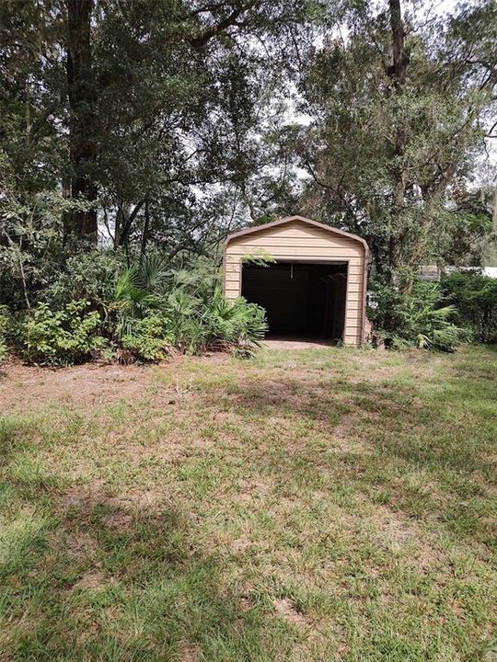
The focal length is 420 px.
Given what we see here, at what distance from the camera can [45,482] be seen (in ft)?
9.22

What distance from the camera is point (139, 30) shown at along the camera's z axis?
6.79 m

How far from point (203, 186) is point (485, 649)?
12871 mm

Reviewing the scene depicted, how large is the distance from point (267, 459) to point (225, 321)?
15.0 feet

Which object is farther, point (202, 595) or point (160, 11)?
point (160, 11)

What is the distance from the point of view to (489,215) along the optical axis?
52.2ft

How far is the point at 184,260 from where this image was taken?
35.3 ft

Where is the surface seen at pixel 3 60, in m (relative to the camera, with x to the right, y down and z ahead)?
(-4.07, -4.50, 6.98)

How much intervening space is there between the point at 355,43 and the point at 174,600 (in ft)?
40.2

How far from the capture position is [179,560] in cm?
210

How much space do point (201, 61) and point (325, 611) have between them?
1158cm

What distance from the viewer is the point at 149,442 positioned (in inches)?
139

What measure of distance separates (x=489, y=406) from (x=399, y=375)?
5.52ft

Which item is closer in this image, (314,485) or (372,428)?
(314,485)

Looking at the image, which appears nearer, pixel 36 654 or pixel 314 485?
pixel 36 654

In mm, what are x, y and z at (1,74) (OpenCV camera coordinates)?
(-4144, -4314, 7047)

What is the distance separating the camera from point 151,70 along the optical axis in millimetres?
6723

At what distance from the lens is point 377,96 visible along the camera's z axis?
9336 mm

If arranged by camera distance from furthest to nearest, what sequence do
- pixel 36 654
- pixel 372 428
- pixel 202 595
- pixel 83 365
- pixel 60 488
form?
pixel 83 365, pixel 372 428, pixel 60 488, pixel 202 595, pixel 36 654

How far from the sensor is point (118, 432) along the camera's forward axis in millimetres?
3727

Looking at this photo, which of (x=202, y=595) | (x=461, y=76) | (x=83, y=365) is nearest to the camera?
(x=202, y=595)

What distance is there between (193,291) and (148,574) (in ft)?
20.9

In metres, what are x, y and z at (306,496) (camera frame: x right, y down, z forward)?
(0.38, 1.08, 2.75)
